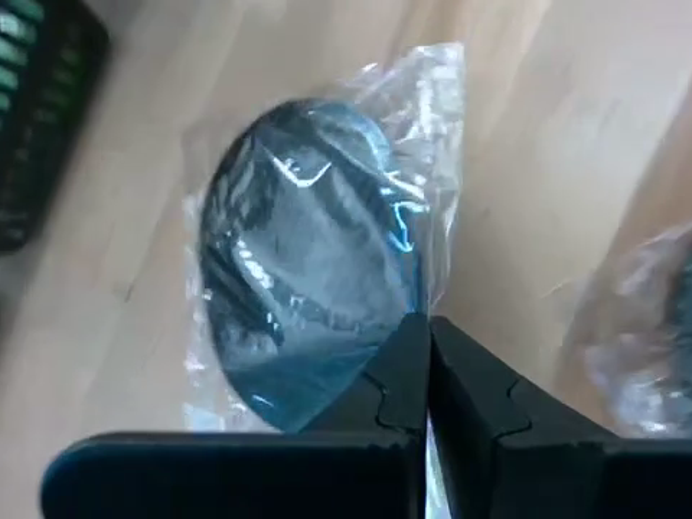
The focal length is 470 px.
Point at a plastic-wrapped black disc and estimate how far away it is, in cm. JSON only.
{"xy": [312, 216], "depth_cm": 13.8}
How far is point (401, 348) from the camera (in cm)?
8.6
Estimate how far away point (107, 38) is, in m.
0.163
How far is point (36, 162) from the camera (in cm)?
15.5
